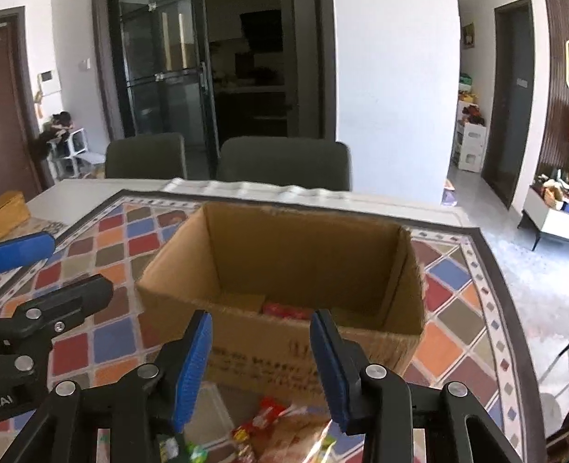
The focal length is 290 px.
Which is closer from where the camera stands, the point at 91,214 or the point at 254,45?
the point at 91,214

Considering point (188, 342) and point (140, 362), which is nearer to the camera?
point (188, 342)

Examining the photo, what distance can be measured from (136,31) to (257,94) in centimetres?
195.7

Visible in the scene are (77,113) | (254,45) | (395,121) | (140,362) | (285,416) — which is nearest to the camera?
(285,416)

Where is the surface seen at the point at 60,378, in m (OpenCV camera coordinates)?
(-0.294, 0.196, 0.257)

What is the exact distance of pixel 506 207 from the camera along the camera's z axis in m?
2.23

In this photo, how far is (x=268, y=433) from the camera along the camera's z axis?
22.7 cm

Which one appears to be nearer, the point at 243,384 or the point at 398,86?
the point at 243,384

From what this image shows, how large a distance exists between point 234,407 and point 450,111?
144.1 centimetres

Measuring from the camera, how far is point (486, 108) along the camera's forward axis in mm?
2576

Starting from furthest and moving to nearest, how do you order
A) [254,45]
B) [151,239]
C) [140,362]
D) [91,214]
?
[254,45]
[91,214]
[151,239]
[140,362]

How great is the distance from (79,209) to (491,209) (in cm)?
299.1

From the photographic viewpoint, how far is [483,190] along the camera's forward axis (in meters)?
2.55

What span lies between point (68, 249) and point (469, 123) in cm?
370.7

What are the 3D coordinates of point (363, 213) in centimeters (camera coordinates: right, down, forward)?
(17.4, -4.1, 61.7)

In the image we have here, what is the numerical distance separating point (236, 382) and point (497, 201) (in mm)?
3096

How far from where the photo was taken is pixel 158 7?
1246 millimetres

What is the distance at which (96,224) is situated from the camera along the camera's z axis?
601mm

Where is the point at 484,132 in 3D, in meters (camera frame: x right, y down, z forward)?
(2.410, -1.175, 2.670)

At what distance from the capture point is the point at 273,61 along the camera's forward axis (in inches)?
120.82

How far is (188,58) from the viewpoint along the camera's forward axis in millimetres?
1427

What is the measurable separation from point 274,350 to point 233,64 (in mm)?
3779

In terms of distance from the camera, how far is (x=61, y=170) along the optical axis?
5.741 feet
